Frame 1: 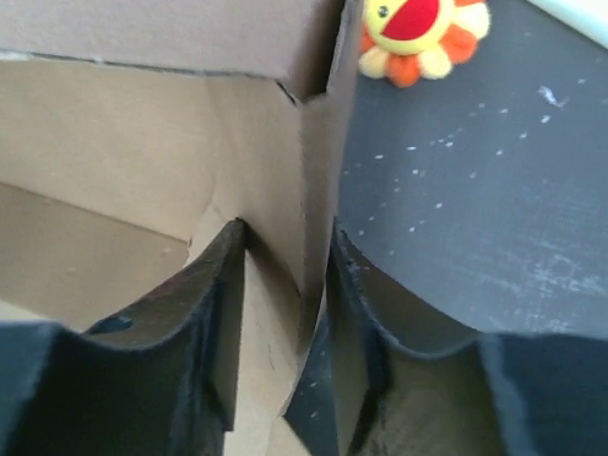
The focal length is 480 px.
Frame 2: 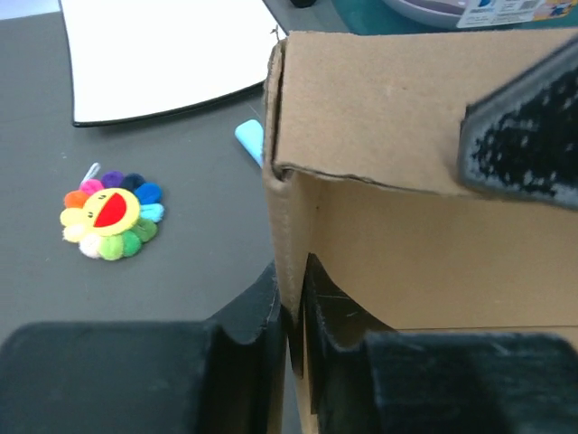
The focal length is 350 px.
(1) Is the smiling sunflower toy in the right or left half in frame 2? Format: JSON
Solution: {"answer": "left"}
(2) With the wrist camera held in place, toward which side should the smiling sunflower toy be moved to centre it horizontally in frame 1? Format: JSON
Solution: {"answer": "left"}
